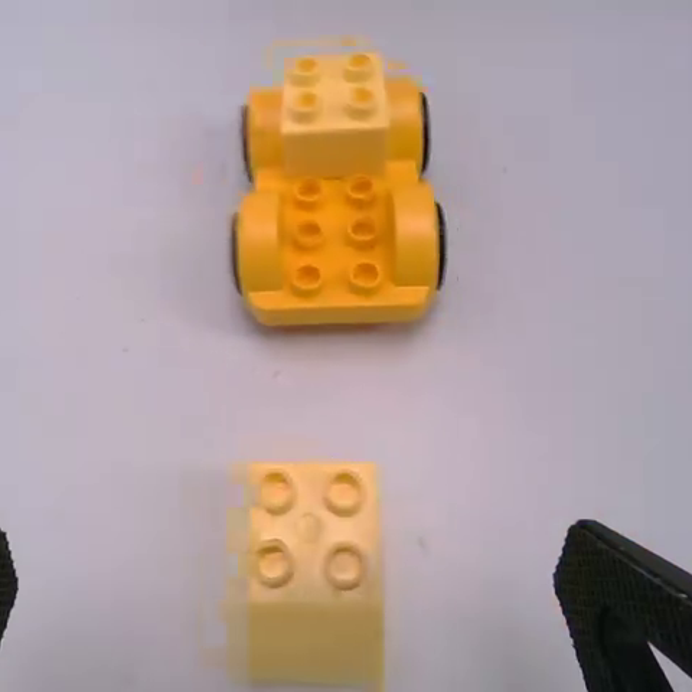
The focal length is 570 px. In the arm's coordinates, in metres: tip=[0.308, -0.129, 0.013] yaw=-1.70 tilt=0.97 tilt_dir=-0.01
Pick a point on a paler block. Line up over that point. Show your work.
Paler block: pixel (335, 137)
Going straight down, the gripper lands at: (312, 579)
Gap right in the image ≈ 0.012 m
Gap up in the image ≈ 0.118 m
Image right, in the arm's axes = (cos(yaw), sin(yaw)) = (cos(-1.70), sin(-1.70)) = (-0.129, -0.992)
Image up, in the arm's axes = (-sin(yaw), cos(yaw)) = (0.992, -0.129)
Move = gap right × image right + gap up × image up = 0.012 × (-0.129, -0.992) + 0.118 × (0.992, -0.129) = (0.116, -0.027) m
Goal = tip + move = (0.308, -0.129) + (0.116, -0.027) = (0.424, -0.156) m
Distance to move = √(0.116² + (-0.027)²) = 0.119 m
Already lined up (within 0.02 m)? 0.119 ≥ 0.02, so no
